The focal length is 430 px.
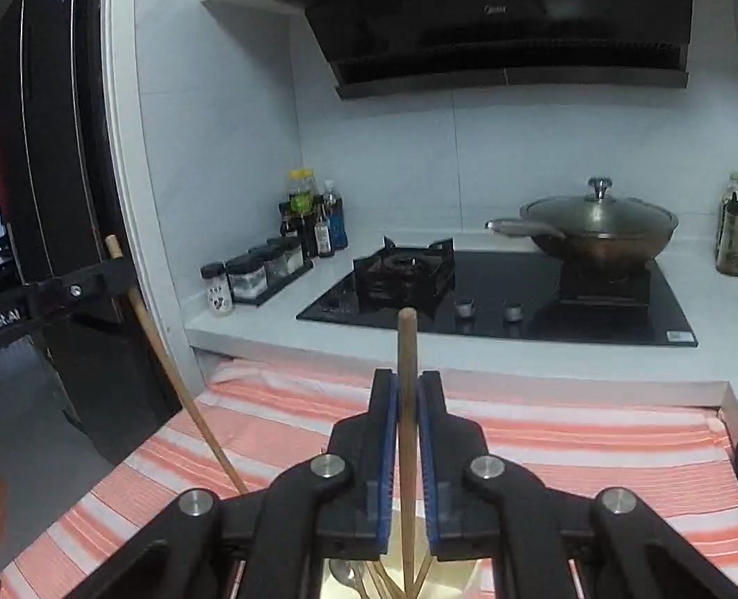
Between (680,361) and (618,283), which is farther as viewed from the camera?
(618,283)

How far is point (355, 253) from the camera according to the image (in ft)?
3.86

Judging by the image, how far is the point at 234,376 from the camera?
29.91 inches

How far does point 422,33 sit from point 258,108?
47.5 centimetres

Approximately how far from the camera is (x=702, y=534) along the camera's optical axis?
11.99 inches

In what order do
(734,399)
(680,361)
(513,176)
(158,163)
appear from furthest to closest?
(513,176) > (158,163) > (680,361) > (734,399)

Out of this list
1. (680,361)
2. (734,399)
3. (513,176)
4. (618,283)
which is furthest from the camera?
(513,176)

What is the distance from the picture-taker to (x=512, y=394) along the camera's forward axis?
59.5 cm

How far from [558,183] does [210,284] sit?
86.8cm

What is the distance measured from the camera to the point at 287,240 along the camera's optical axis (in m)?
1.06

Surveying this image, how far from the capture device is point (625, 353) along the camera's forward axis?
1.879ft

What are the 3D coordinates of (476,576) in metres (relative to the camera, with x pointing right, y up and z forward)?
(0.075, -0.210, 0.265)

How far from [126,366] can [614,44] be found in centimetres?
139.4

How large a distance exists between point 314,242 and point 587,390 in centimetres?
83.5

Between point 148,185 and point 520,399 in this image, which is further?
point 148,185

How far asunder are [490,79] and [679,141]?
1.656ft

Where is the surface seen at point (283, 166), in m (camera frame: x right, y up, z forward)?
(-0.247, 0.375, 1.160)

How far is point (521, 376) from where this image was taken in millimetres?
581

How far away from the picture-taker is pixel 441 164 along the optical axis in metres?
1.09

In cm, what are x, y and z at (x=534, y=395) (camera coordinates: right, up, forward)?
(23.8, -14.3, 58.0)

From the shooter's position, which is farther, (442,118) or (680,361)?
(442,118)

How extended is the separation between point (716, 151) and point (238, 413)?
1207 mm

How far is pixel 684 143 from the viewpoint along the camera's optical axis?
787 mm
